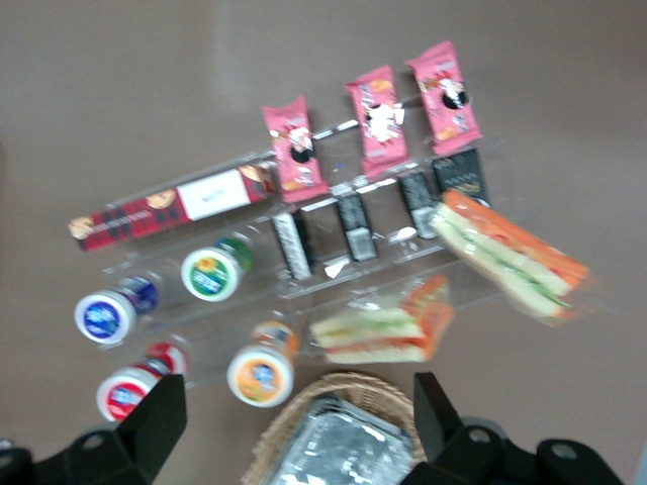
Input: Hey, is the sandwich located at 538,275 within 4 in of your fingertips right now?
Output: no
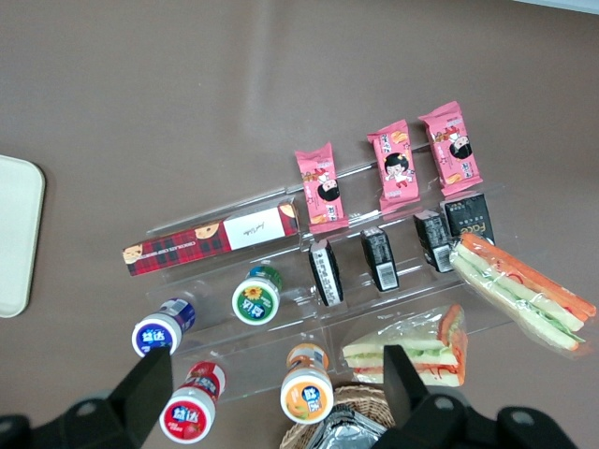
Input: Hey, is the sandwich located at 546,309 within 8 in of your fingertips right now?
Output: no
